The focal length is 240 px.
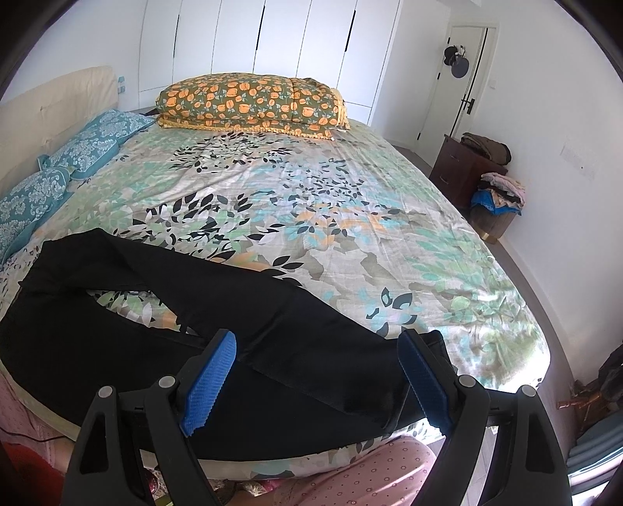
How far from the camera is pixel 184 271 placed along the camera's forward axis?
0.343 m

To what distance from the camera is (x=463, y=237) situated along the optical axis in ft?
1.993

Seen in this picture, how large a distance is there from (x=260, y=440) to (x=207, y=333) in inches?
6.46

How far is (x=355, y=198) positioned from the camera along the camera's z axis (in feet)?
2.118

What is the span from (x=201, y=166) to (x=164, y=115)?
0.545 m

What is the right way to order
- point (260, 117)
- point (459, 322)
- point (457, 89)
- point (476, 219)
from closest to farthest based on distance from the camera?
1. point (459, 322)
2. point (260, 117)
3. point (476, 219)
4. point (457, 89)

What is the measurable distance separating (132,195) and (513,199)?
84.04 inches

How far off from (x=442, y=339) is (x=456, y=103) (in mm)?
2871

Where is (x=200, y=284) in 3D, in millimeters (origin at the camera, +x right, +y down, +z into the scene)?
(-178, 27, 345)

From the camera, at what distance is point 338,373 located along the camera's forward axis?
0.962 feet

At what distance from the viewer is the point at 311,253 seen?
0.471m

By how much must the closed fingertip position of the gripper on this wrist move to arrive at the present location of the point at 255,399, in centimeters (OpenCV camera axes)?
(-7.3, 12.2, 12.1)

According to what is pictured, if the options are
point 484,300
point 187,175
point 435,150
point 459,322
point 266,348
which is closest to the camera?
point 266,348

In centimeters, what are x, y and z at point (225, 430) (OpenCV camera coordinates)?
(-10.3, 18.8, 21.5)

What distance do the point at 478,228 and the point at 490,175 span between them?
17.38 inches

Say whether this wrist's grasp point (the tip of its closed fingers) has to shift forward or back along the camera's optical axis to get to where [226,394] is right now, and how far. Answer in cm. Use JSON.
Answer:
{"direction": "forward", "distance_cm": 11.8}

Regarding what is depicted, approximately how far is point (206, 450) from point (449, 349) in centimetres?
39.4

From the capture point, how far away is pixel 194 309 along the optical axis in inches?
12.71

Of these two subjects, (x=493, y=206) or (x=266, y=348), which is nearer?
(x=266, y=348)

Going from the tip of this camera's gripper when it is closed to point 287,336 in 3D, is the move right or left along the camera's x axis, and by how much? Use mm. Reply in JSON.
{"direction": "left", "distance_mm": 38}

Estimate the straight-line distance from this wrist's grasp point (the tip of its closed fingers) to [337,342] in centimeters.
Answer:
21.0

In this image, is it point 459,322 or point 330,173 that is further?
point 330,173

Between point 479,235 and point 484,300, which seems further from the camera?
point 479,235

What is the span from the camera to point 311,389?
0.271 m

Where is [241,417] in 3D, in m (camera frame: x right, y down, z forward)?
(-0.086, 0.176, 0.231)

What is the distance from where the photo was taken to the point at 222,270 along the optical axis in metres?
0.367

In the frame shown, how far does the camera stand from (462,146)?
4.751ft
